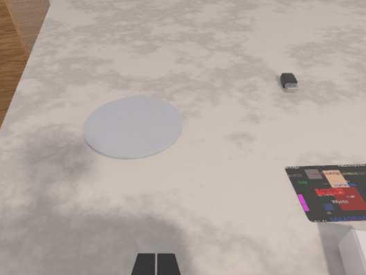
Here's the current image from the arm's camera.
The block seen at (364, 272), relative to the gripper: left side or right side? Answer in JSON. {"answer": "right"}
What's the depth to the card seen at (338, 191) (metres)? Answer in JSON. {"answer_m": 0.206}
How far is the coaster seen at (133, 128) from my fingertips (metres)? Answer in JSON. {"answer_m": 0.175}
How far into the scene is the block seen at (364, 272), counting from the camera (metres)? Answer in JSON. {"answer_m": 0.144}
